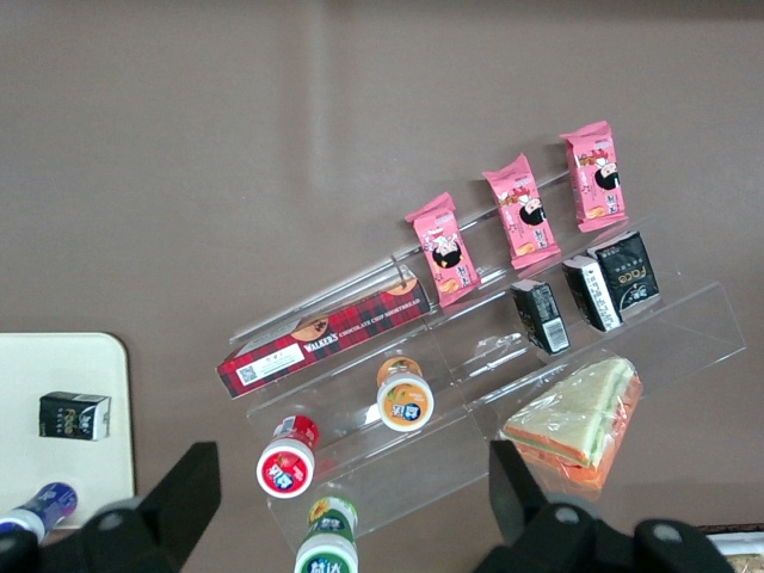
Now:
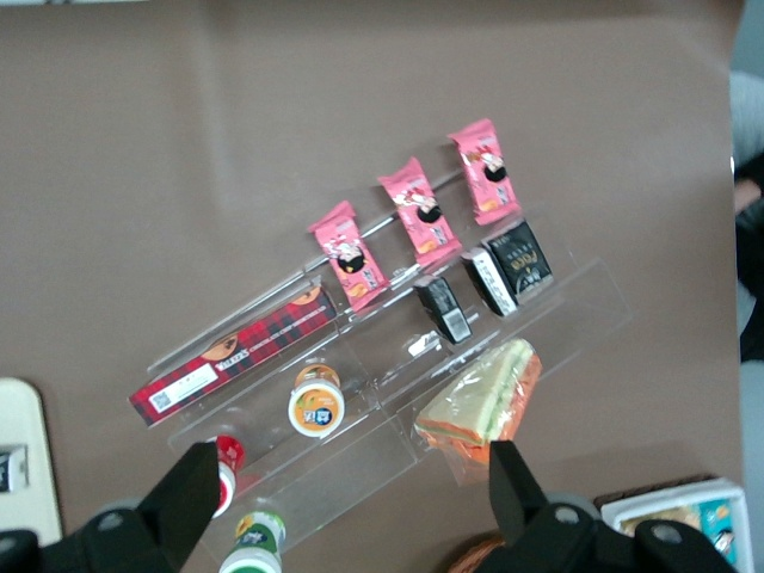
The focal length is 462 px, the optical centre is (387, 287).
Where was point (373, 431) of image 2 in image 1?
[441, 428]
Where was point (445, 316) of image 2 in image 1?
[545, 325]
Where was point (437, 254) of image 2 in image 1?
[534, 258]
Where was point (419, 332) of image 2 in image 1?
[501, 334]
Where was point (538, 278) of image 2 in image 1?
[645, 296]
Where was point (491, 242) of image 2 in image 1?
[599, 252]
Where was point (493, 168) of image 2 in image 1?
[605, 174]
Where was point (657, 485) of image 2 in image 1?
[731, 525]
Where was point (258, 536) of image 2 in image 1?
[336, 522]
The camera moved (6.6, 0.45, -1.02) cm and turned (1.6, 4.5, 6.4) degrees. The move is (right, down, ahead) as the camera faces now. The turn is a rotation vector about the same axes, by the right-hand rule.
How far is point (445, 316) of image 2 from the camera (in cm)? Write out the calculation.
Same point in image 1: (545, 325)
Lens distortion: small
Without the rotation = (545, 325) rotated by (-1.6, -4.5, -6.4) degrees = (510, 321)
Shift in x = 510 - 445 = 65 px
Pixels from centre = 510 - 387 = 123 px
Depth = (focal length × move right - pixels from centre × move ahead) / shift = (462 × 6.6 - 123 × (-1.02)) / 65 = (3049.2 - (-125.46)) / 65 = 3174.66 / 65 = 48.8 cm
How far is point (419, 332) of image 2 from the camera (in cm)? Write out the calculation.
Same point in image 1: (501, 334)
Lens distortion: small
Without the rotation = (501, 334) rotated by (-1.6, -4.5, -6.4) degrees = (469, 335)
Shift in x = 469 - 419 = 50 px
Pixels from centre = 469 - 387 = 82 px
Depth = (focal length × move right - pixels from centre × move ahead) / shift = (462 × 6.6 - 82 × (-1.02)) / 50 = (3049.2 - (-83.64)) / 50 = 3132.84 / 50 = 62.7 cm
